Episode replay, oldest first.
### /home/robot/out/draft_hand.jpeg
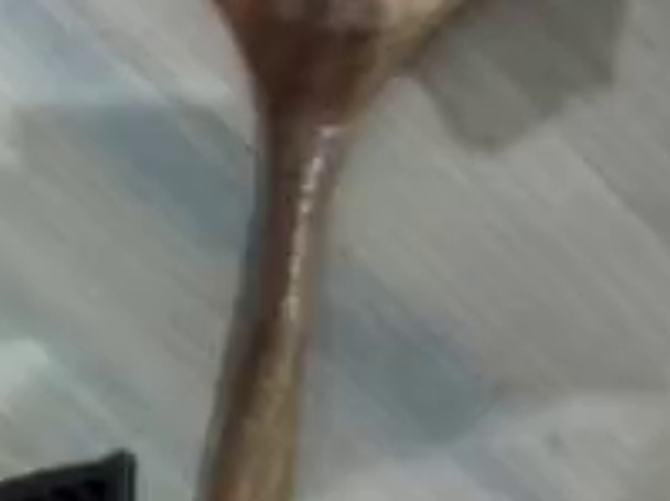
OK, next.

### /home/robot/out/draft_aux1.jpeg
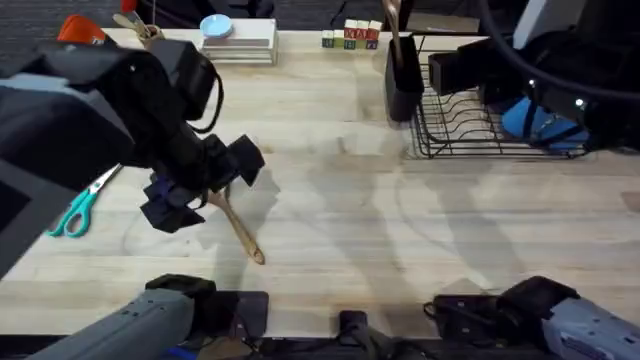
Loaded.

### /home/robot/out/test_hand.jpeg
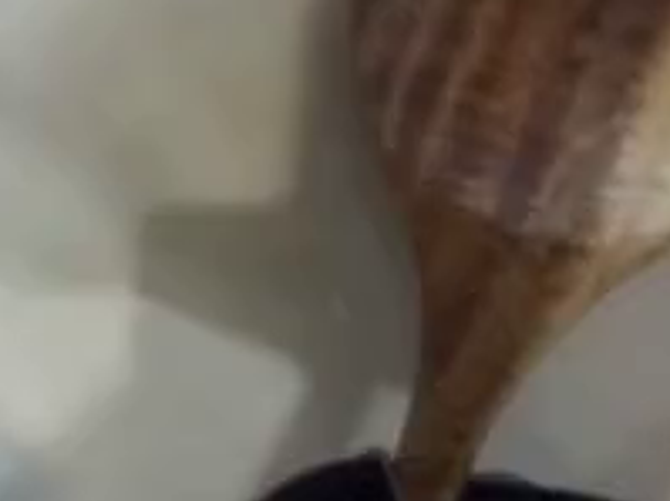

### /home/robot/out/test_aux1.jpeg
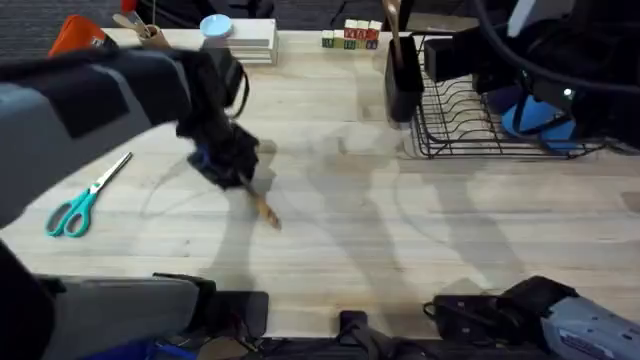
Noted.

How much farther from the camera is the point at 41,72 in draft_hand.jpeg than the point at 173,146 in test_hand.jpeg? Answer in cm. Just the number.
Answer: 4.5
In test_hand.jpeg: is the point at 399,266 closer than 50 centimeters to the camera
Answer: Yep.
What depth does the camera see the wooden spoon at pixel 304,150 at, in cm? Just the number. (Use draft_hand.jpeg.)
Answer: 25.1
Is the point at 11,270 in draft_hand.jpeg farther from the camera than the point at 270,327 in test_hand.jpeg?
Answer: Yep.
